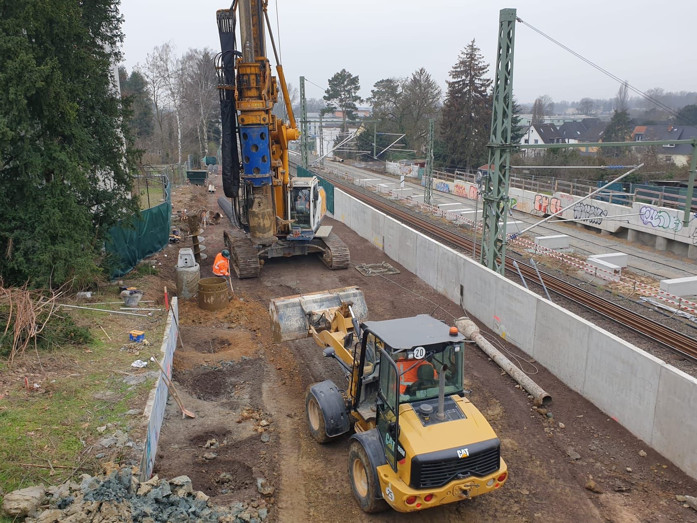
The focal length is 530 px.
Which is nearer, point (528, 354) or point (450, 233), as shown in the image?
point (528, 354)

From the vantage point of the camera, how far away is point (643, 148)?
181ft

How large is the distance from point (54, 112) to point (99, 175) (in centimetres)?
515

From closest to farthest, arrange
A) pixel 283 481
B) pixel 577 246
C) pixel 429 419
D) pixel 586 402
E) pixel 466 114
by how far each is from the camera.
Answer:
pixel 429 419 → pixel 283 481 → pixel 586 402 → pixel 577 246 → pixel 466 114

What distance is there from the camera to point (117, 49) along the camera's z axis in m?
16.8

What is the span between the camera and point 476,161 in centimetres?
5306

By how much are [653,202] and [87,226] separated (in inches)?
1128

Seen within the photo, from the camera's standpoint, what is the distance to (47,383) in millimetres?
9055

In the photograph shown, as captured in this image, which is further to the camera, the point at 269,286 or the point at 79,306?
the point at 269,286

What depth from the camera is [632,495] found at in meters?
7.91

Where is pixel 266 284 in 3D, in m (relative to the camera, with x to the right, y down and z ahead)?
(-2.87, 0.81, 18.38)

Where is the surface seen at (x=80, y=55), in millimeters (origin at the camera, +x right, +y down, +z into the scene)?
(-6884, -5286, 13439)

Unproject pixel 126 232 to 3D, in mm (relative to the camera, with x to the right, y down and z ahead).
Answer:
(-7514, -975, 17761)

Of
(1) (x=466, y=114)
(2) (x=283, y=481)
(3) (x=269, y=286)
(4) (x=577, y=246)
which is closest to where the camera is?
(2) (x=283, y=481)

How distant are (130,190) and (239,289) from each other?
467 centimetres

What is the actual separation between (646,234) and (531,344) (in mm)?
18757

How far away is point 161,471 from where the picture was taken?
7975mm

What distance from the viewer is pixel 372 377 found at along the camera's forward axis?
792cm

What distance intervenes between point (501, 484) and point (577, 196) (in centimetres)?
2977

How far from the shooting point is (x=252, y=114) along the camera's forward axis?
52.2ft

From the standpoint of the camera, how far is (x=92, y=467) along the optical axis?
6954 mm

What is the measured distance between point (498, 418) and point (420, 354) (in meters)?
4.08

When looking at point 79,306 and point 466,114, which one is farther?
point 466,114
